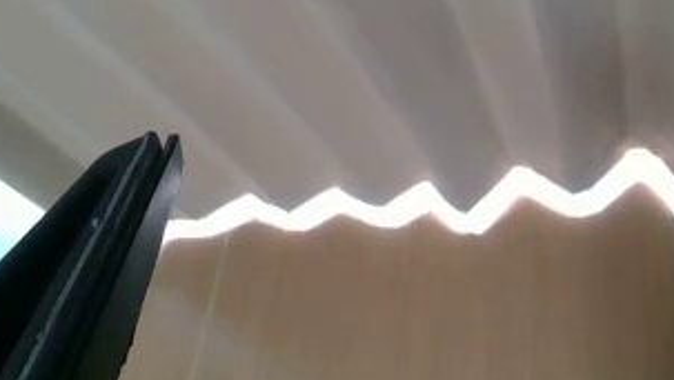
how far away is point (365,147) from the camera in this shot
101.4 cm
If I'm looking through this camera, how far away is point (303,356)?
116.1 cm
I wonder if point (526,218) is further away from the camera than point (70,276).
Yes
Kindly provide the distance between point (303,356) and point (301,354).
0.6 cm
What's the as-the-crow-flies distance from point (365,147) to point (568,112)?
28.1 cm
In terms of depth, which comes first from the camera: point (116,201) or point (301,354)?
Point (116,201)
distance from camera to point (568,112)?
88.8 cm
